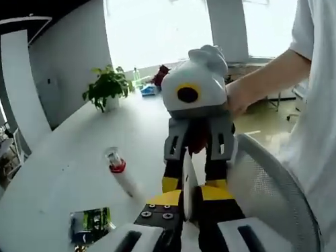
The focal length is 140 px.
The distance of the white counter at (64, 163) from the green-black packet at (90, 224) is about 415 millimeters.
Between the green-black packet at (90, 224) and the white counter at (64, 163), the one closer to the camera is the green-black packet.
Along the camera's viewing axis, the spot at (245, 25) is 1707 millimeters out.
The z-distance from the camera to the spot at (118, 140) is 658 millimeters.
